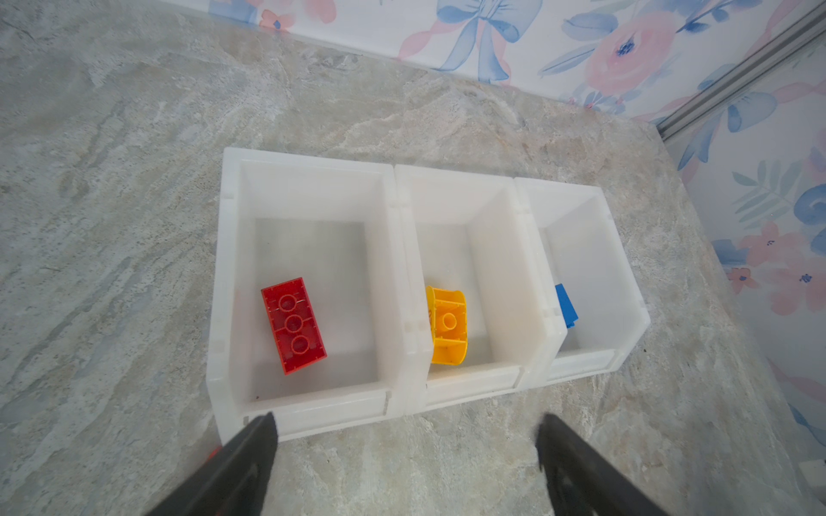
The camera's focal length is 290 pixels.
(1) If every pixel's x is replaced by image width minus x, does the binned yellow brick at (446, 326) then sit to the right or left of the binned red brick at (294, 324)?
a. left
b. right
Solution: a. left
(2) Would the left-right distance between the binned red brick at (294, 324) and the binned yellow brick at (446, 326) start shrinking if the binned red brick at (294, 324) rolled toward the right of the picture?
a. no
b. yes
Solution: b. yes
